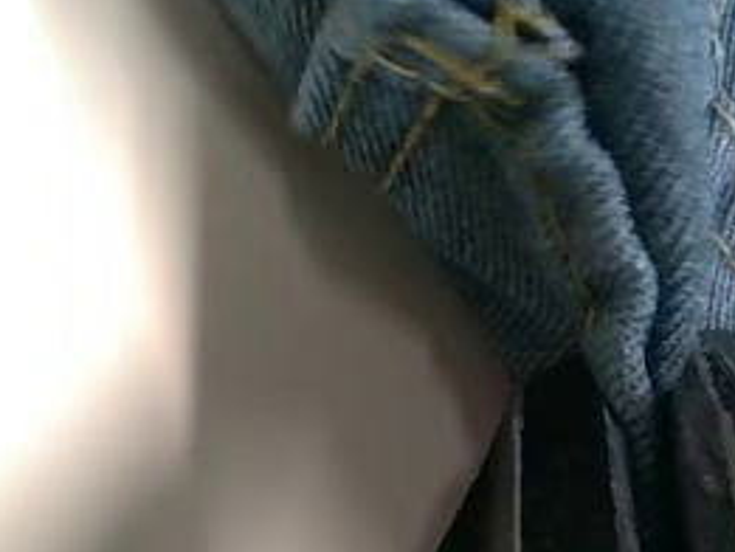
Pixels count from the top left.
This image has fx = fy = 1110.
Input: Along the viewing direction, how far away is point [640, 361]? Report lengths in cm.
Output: It's roughly 7.2 cm from the lens.
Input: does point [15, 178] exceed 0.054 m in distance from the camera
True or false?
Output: True
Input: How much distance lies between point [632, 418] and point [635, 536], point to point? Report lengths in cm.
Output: ~1.0 cm
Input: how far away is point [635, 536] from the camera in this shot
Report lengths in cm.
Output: I'd say 6.4 cm.
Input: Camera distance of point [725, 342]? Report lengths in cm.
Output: About 7.6 cm.
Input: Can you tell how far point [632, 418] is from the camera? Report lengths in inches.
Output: Looks like 2.8 in.
